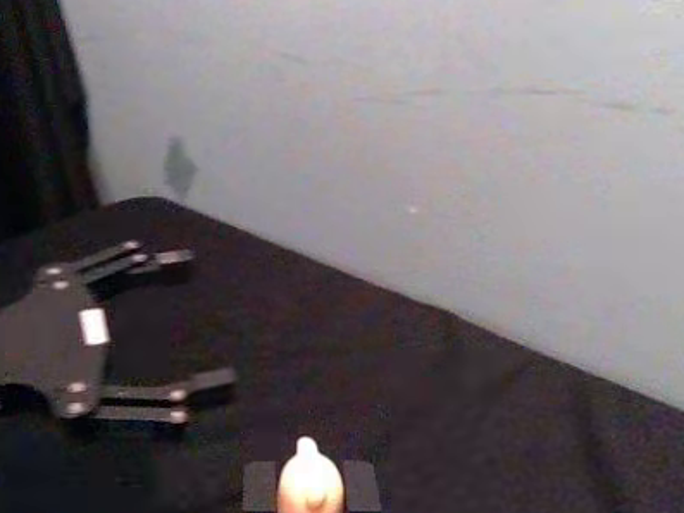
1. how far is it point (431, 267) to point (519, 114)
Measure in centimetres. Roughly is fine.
15cm
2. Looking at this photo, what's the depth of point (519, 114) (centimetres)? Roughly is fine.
43cm
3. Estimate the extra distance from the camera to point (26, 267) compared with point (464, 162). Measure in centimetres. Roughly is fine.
19cm
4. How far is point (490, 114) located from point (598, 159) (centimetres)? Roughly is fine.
7cm
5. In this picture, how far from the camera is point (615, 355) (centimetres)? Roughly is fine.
45cm
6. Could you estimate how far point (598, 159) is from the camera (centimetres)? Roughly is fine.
41cm
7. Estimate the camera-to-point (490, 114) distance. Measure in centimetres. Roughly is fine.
45cm
